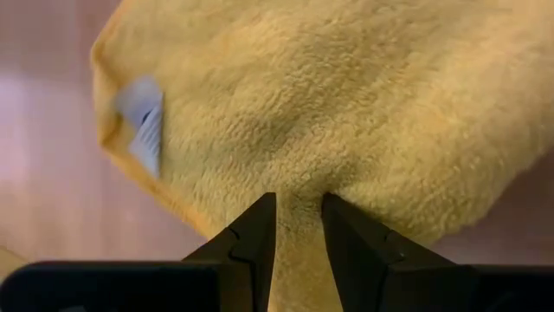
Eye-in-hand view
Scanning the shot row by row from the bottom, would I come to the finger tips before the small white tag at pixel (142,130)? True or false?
True.

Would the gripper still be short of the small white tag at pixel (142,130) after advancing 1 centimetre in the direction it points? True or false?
True.

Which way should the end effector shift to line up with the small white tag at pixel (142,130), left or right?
Left.

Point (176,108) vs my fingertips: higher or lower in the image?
Higher.

